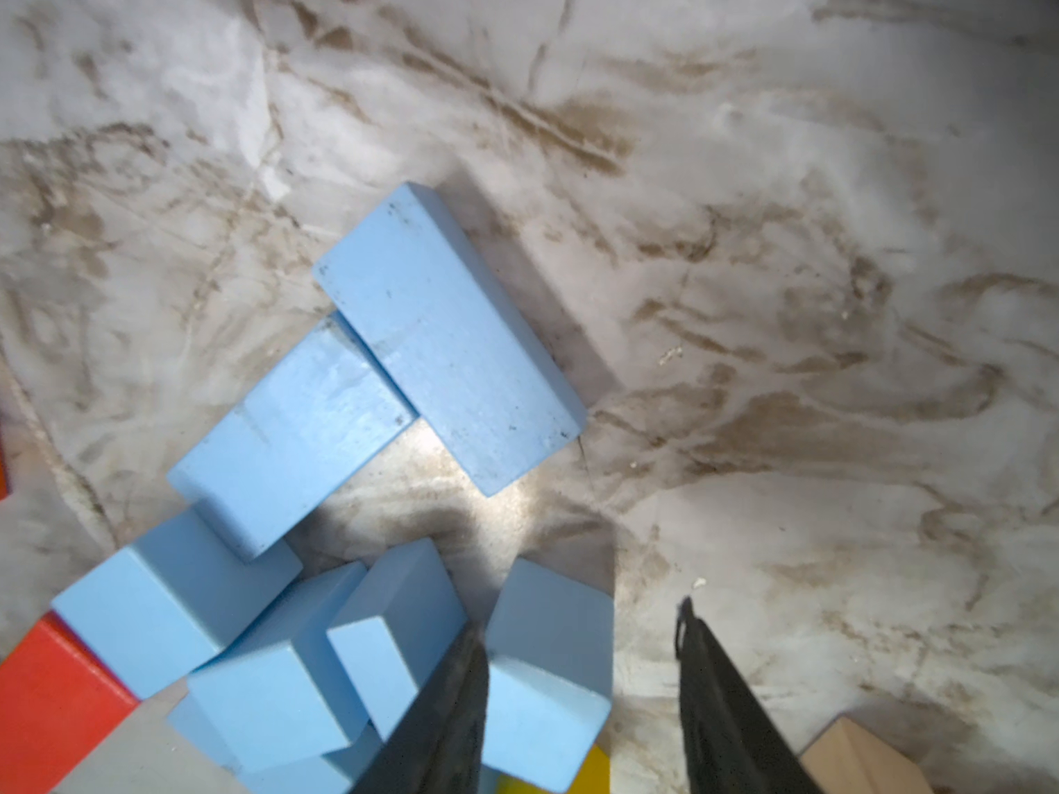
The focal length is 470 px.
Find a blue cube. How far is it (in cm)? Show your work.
Position in the image: (171, 597)
Edges: (140, 536), (223, 648)
Size in pixels = √((223 − 140)² + (648 − 536)²) = 139 px
Real size ≈ 2.9 cm
Depth = focal length × real size / size in pixels = 470 × 2.9 / 139 = 9.8 cm
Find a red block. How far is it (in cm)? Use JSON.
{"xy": [51, 704], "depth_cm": 11.3}
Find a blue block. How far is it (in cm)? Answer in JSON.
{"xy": [407, 279], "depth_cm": 9.6}
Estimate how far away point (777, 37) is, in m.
0.09
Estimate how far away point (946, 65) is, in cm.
9.3
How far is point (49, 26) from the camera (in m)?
0.10
